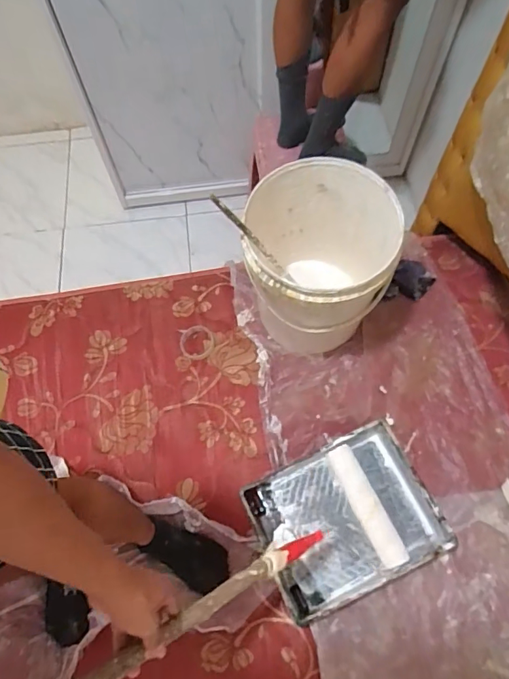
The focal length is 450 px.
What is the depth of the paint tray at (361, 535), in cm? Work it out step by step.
Endpoints: (277, 582), (434, 501)
Actual size ≈ 36.6 cm
Apparent size = √((434 − 277)² + (582 − 501)²) = 177 px
Distance = focal length × actual size / apparent size = 450 × 36.6 / 177 = 93.1 cm
